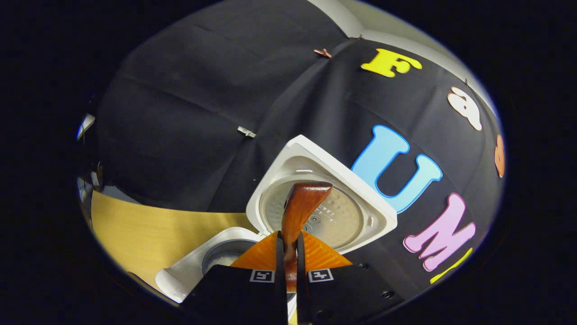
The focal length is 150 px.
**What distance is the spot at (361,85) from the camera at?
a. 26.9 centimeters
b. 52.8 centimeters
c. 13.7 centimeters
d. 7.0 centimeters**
b. 52.8 centimeters

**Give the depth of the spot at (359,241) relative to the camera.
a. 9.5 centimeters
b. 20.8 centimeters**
b. 20.8 centimeters

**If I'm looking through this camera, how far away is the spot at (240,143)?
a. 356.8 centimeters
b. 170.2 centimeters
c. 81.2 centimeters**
c. 81.2 centimeters

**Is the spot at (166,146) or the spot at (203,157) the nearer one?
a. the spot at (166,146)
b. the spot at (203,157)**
a. the spot at (166,146)

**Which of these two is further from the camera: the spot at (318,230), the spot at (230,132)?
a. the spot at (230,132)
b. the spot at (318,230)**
a. the spot at (230,132)

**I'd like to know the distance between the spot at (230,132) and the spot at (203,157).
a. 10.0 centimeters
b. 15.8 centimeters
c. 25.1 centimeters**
c. 25.1 centimeters

